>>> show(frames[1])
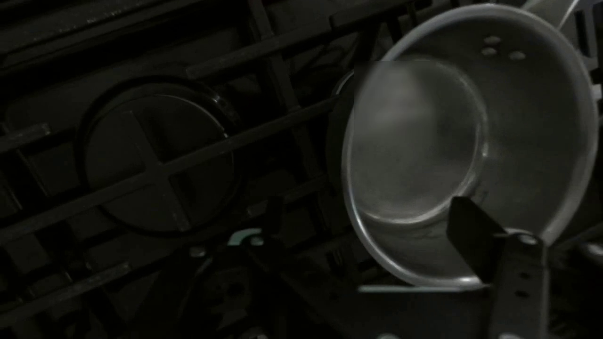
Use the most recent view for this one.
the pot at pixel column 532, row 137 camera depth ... 230 millimeters
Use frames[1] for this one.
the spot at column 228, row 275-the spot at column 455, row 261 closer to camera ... the spot at column 228, row 275
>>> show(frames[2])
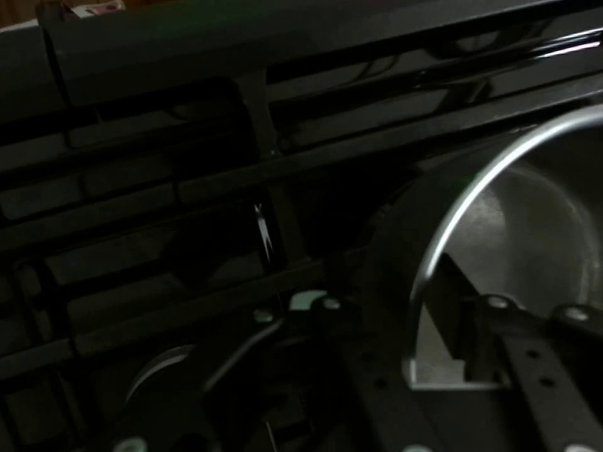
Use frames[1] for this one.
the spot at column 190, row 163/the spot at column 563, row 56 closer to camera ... the spot at column 563, row 56
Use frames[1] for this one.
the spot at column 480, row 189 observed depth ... 259 millimeters
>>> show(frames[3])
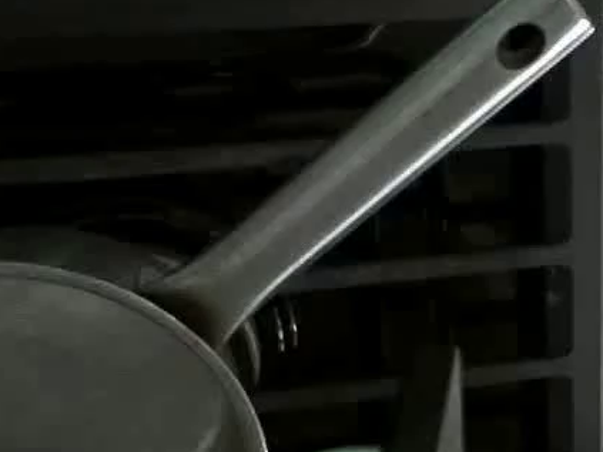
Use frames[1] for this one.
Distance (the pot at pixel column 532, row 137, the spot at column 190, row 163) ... 229 millimeters
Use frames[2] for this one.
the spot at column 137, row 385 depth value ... 250 millimeters
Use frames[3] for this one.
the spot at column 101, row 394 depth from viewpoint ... 420 millimeters
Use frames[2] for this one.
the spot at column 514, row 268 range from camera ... 230 millimeters
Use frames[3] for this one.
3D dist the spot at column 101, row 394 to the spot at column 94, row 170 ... 86 millimeters
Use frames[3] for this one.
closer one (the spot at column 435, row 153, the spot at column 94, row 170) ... the spot at column 435, row 153
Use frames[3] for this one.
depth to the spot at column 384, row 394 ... 423 millimeters
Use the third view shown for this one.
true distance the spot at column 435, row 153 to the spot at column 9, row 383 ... 196 millimeters
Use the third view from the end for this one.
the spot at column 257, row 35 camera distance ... 236 millimeters
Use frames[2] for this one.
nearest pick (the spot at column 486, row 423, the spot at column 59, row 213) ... the spot at column 486, row 423
